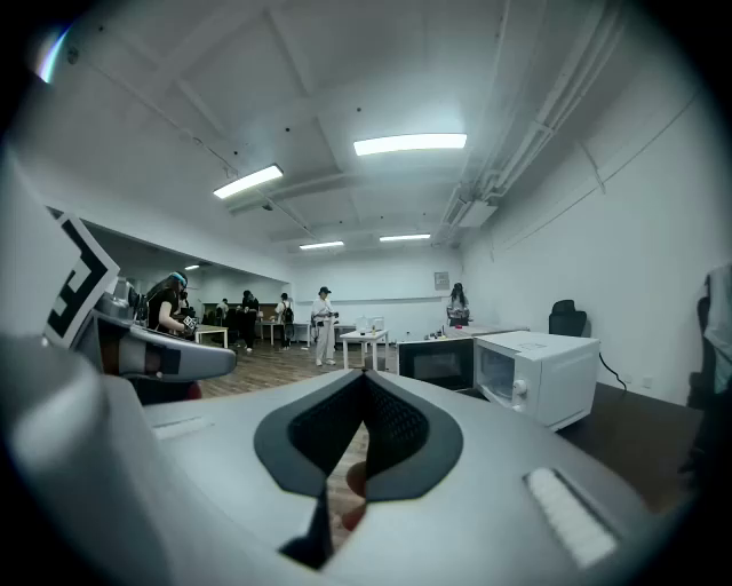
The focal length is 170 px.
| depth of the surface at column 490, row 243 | 3206 mm. |
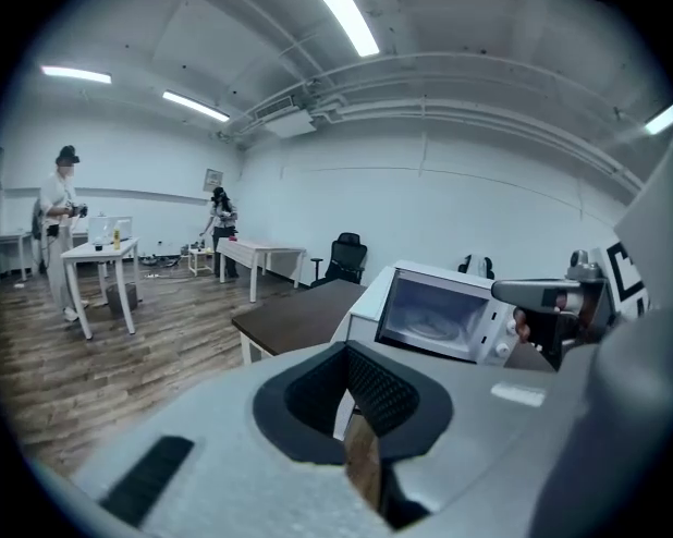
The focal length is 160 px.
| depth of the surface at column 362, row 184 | 2242 mm. |
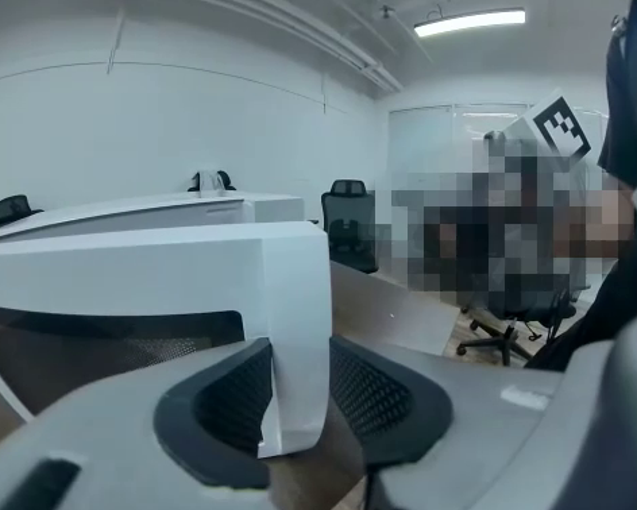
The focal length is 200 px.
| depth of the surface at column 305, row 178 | 2496 mm. |
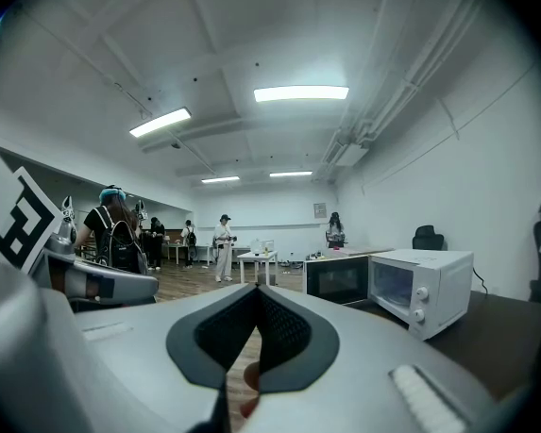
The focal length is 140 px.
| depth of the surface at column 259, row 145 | 3473 mm. |
